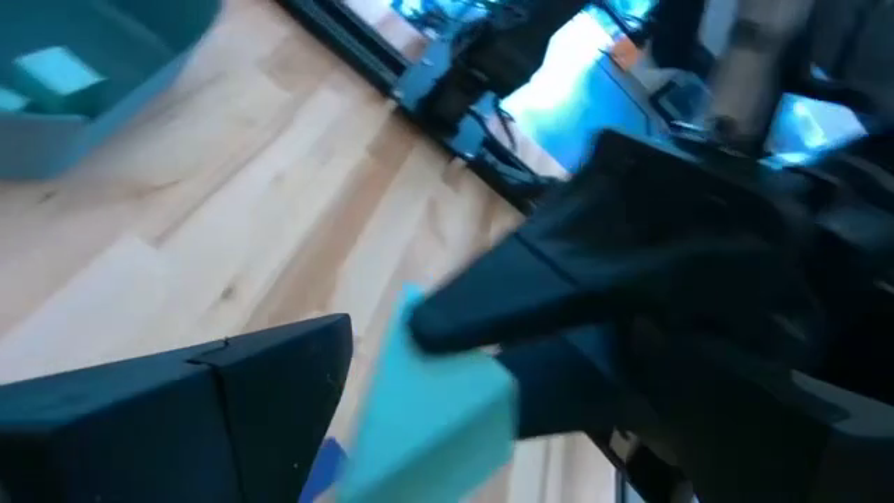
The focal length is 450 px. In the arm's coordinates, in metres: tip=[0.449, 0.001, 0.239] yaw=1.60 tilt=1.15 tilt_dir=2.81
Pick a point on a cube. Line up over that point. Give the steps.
Cube: at (418, 407)
Where the gripper would land: (493, 335)
Gap right in the image ≈ -0.019 m
Gap up in the image ≈ -0.021 m
Image right, in the arm's axes = (cos(yaw), sin(yaw)) = (cos(1.60), sin(1.60)) = (-0.029, 1.000)
Image up, in the arm's axes = (-sin(yaw), cos(yaw)) = (-1.000, -0.029)
Move = gap right × image right + gap up × image up = -0.019 × (-0.029, 1.000) + (-0.021) × (-1.000, -0.029) = (0.022, -0.018) m
New position = tip + move = (0.449, 0.001) + (0.022, -0.018) = (0.471, -0.017) m
Length of the move = √(0.022² + (-0.018)²) = 0.028 m
Already lined up (within 0.02 m)? 0.028 ≥ 0.02, so no
